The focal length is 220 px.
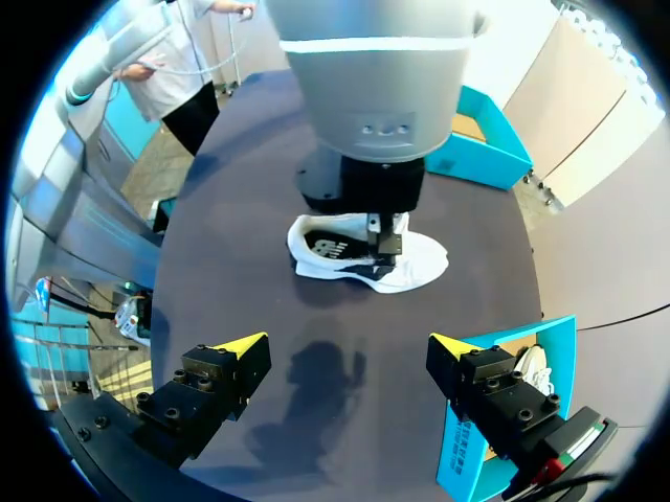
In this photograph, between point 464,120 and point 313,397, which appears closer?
point 313,397

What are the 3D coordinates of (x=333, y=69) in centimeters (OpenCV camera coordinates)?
(-0.6, -7.4, 6.4)

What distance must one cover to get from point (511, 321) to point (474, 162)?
1.324 feet

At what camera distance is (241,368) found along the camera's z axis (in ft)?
0.253

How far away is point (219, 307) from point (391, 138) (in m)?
0.410

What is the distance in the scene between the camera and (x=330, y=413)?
12.82 inches

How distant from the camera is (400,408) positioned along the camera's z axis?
0.338 metres

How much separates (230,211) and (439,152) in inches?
19.34

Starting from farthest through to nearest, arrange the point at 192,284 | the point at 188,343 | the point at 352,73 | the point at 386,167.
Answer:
1. the point at 192,284
2. the point at 188,343
3. the point at 386,167
4. the point at 352,73

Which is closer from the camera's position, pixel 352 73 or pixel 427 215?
pixel 352 73

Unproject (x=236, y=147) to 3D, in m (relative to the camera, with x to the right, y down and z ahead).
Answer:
(-0.307, -0.297, 0.488)

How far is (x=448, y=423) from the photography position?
0.318 m

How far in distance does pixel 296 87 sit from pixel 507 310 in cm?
95.4

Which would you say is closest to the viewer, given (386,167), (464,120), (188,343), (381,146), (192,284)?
(381,146)

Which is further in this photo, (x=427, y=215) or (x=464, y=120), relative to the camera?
(x=464, y=120)

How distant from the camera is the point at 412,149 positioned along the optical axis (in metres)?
0.107

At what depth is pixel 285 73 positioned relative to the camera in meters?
0.647

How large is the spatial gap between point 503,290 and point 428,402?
0.310m

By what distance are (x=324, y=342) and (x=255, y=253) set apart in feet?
0.699

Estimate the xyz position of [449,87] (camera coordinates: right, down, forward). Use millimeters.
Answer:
(47, -80, 72)

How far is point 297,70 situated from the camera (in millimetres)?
73

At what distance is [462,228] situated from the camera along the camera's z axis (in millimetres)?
473

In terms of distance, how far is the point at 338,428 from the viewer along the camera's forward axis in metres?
0.316
